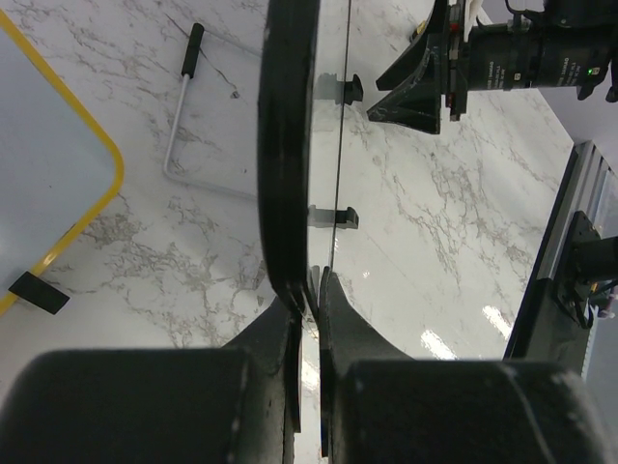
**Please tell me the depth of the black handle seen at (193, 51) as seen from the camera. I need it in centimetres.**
I'd estimate 32.9 centimetres.

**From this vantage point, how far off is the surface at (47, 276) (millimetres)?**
Close to 243 millimetres.

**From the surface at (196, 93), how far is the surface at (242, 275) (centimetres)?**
About 16.4 centimetres, straight-line.

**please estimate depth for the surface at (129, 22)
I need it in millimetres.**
Estimated at 311 millimetres.

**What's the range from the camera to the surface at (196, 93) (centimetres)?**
Roughly 32.8 centimetres from the viewpoint.

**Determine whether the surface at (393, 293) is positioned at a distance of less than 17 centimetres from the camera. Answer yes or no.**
No.

